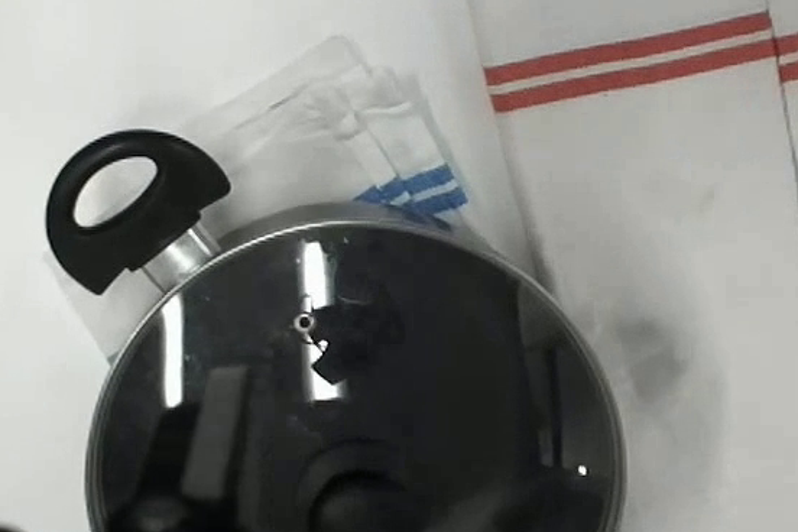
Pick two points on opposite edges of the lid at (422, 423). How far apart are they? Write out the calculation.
Actual span ≈ 23.3 cm
Edge pixels: (133, 335), (620, 483)
Span in pixels = √((620 - 133)² + (483 - 335)²) = 509 px
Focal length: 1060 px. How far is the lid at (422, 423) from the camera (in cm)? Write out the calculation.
Distance = focal length · actual span / span in pixels = 1060 · 23.3 / 509 = 48.5 cm
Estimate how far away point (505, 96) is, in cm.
55.1
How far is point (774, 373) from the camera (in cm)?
58.8
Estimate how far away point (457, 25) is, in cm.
54.9
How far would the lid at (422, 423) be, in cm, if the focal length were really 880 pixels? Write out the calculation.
Distance = focal length · actual span / span in pixels = 880 · 23.3 / 509 = 40.3 cm
